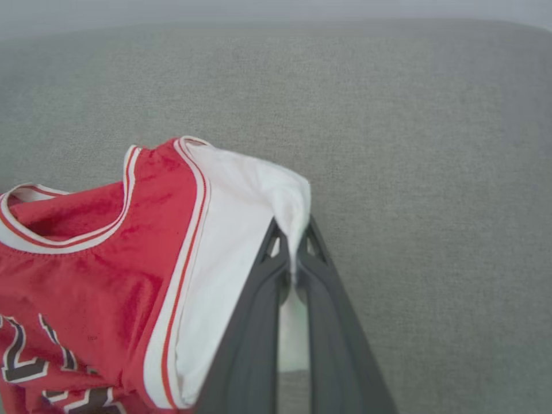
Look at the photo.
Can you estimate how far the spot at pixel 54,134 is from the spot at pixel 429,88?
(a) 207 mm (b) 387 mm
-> b
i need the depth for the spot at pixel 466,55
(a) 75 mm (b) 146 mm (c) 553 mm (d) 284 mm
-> d
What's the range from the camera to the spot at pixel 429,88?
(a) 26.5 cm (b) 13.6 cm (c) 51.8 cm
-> a
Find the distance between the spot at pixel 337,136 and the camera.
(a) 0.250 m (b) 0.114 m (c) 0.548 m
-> a
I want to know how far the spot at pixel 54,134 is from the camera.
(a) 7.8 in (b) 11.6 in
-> b
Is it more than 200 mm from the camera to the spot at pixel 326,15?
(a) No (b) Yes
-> b
